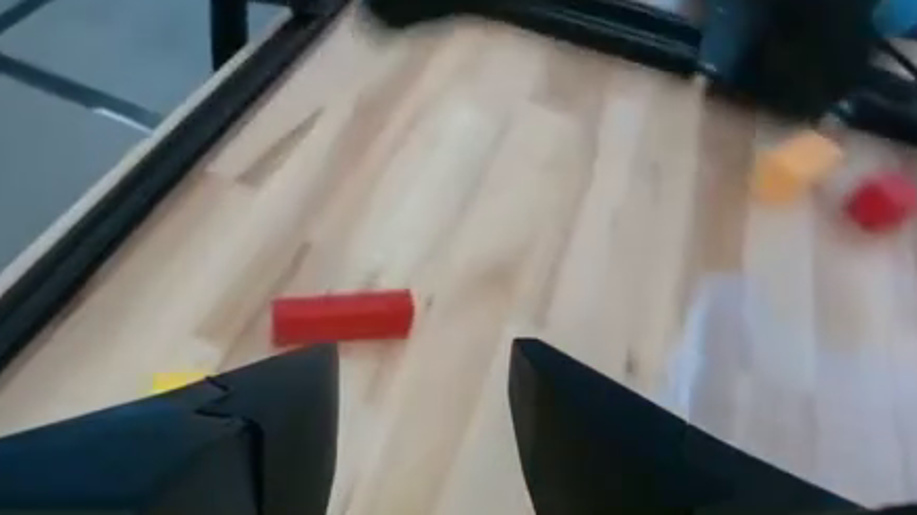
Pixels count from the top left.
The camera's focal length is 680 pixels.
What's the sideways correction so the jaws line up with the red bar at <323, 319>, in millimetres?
31 mm left.
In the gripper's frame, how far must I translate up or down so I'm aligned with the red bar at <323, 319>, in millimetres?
99 mm down.
